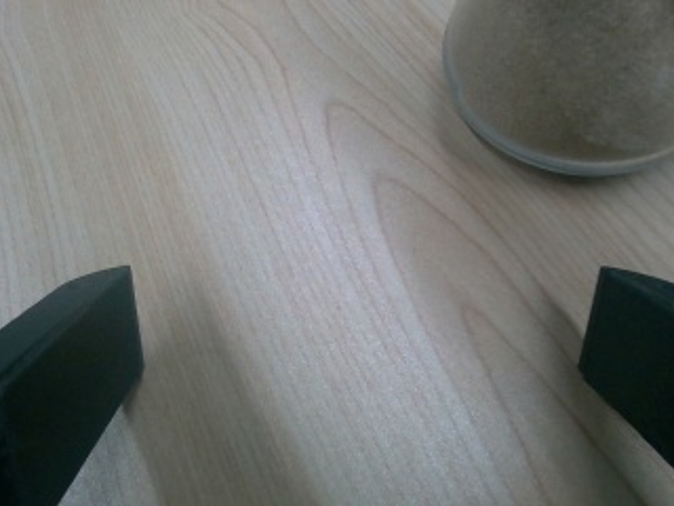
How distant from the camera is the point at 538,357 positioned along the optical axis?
144 mm

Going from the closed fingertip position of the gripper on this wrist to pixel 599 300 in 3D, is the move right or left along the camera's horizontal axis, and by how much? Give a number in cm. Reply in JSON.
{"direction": "right", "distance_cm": 5.0}

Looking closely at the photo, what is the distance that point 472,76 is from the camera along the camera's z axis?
159mm

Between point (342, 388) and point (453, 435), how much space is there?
3.4 cm

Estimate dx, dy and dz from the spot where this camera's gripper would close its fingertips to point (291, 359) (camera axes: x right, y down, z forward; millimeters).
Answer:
(-19, 27, 29)

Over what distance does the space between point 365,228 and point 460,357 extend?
0.054 meters

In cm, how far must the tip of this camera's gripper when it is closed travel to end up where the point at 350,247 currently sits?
4.9

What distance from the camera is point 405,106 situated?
19.1 centimetres

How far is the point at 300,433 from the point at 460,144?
0.122m

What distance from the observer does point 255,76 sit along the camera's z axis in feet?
0.649

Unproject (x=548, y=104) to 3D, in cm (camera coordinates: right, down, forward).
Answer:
(6.5, -4.6, 14.2)

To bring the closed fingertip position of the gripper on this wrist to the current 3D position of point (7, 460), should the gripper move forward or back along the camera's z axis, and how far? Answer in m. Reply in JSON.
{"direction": "back", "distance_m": 0.055}

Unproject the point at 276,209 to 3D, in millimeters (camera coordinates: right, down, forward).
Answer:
(-22, -16, 167)

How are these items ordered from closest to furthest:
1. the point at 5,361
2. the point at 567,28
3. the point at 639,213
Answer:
the point at 5,361
the point at 567,28
the point at 639,213

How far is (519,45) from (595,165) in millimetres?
51

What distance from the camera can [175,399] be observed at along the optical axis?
135 millimetres

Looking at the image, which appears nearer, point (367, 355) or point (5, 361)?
point (5, 361)

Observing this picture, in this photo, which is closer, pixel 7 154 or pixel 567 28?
pixel 567 28

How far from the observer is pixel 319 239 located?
0.531 ft

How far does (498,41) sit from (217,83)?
11.5 cm

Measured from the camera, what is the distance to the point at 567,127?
145 millimetres

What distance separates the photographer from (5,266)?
155 millimetres

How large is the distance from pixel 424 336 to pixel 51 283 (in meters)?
0.126

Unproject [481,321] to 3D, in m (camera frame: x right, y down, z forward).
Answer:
(0.046, 0.022, 0.149)

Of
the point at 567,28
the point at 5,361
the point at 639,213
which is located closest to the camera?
the point at 5,361

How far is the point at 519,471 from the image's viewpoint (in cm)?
12.9

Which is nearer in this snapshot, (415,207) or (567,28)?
(567,28)
